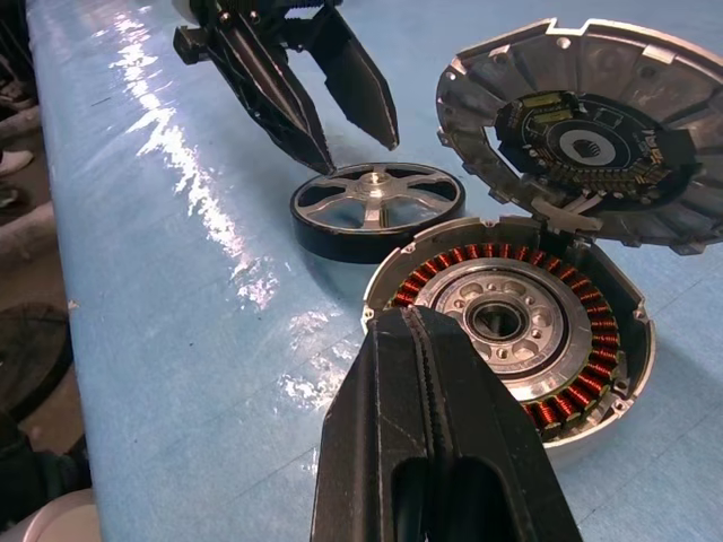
Prompt: From the camera, how far is point <166, 462>? Tell me briefly.
Response: The distance between the lens and point <166, 462> is 0.181 m.

Prompt: Compute the depth of point <494, 391> in camera coordinates. Tell me briefly.
Response: Along the camera's viewing axis, point <494, 391> is 0.071 m out.

Prompt: Compute the norm of the vector from the wheel @ <375, 207> to point <170, 523>. Answer in a sentence.
Response: The vector from the wheel @ <375, 207> to point <170, 523> has a length of 0.155 m.

Prompt: Estimate the camera's range to the wheel @ <375, 207>. Tell me briefly.
Response: The wheel @ <375, 207> lies at roughly 0.212 m from the camera.

Prompt: What distance is point <601, 471> from the camera at? Tell me briefly.
Response: The camera depth at point <601, 471> is 0.155 m.

Prompt: Tell me how far into the scene point <536, 357> sits, measured from the camera. Answer in a sentence.
Response: In this image, the depth of point <536, 357> is roughly 0.151 m.

Prompt: Which one is less deep in the scene, point <170, 523> or point <188, 149>? Answer in a sentence.
Response: Checking point <170, 523> against point <188, 149>, the one with less depth is point <170, 523>.

Prompt: Tell me the distance from the camera to point <286, 129>. Tell me briefly.
Response: The distance between the lens and point <286, 129> is 0.201 m.

